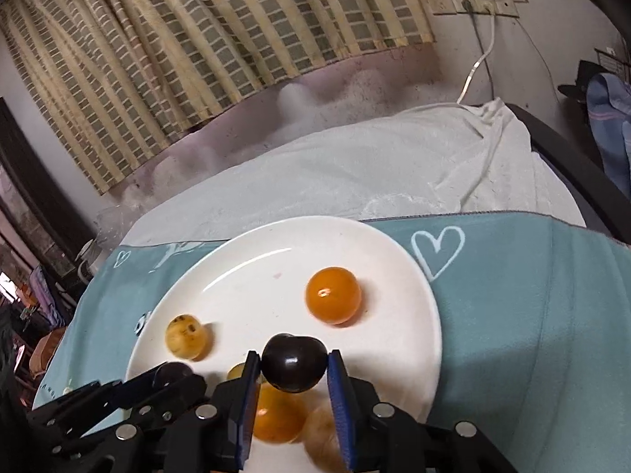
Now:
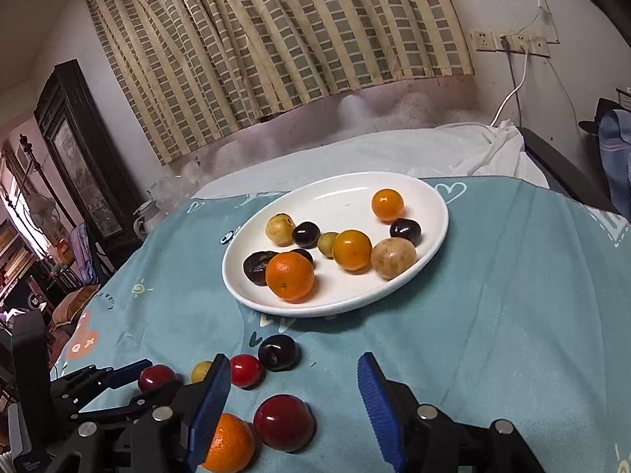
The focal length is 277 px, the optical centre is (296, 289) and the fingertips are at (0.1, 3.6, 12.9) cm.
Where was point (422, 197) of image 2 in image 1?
[391, 272]
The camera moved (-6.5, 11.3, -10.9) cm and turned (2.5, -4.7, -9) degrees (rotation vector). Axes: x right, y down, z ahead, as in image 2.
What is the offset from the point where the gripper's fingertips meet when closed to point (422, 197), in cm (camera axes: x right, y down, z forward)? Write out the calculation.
In image 1: (391, 272)
Lens distortion: too large to triangulate
Estimated depth ≈ 28.0 cm
Right of the camera ≈ 14.5 cm
Down from the camera ≈ -10.5 cm
From the fingertips = (right, down, depth) − fingertips = (14.5, -10.5, 28.0) − (0.1, 3.6, 12.9) = (14.4, -14.1, 15.1) cm
Would the fingertips close on that exact spot? no
